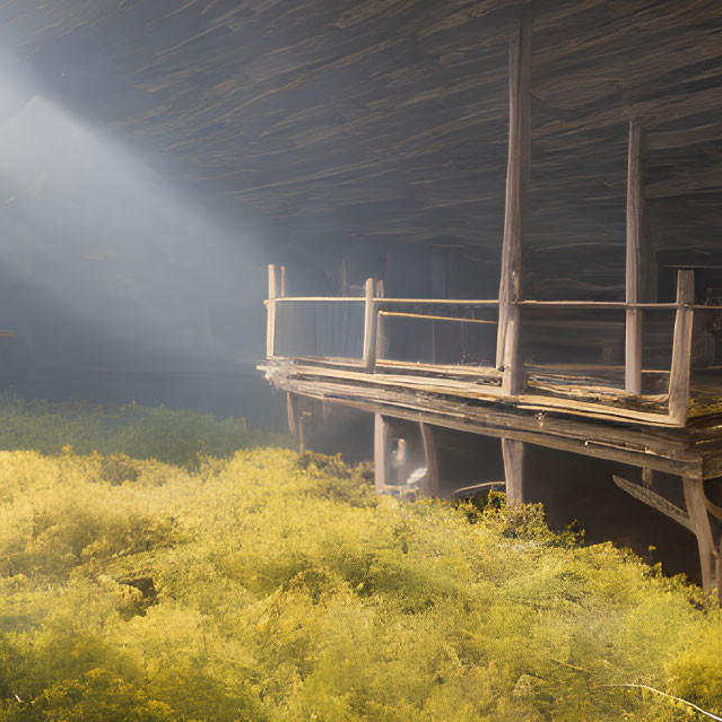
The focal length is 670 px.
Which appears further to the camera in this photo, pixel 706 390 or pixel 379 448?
pixel 379 448

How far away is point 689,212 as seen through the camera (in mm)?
11920

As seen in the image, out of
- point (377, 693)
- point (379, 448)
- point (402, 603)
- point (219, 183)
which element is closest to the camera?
point (377, 693)

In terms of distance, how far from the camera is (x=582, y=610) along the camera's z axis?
4.88m

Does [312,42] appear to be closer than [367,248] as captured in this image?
Yes

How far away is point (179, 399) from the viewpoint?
18.8 metres

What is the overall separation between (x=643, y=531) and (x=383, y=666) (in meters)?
4.95

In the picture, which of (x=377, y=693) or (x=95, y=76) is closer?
(x=377, y=693)

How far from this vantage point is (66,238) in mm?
20574

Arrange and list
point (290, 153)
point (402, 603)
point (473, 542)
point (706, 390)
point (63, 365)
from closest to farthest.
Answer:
1. point (402, 603)
2. point (473, 542)
3. point (706, 390)
4. point (290, 153)
5. point (63, 365)

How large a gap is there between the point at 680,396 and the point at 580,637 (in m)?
1.78

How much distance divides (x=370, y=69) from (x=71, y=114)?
5.36 m

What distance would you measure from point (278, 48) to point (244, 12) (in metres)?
0.91

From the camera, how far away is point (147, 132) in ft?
33.7

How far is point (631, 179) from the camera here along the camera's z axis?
7.24 meters

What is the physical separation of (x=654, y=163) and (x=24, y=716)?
984 centimetres

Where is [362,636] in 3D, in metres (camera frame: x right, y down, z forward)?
(-0.04, 1.54, 4.14)

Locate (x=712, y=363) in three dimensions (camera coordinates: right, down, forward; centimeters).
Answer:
(503, -12, 1048)

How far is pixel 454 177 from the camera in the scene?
37.8 feet

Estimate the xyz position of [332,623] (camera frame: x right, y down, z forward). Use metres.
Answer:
(-0.22, 1.52, 4.27)

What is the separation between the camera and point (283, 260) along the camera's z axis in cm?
1895

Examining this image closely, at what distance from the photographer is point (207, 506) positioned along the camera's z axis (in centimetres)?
637

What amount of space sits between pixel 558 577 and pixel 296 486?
297 centimetres
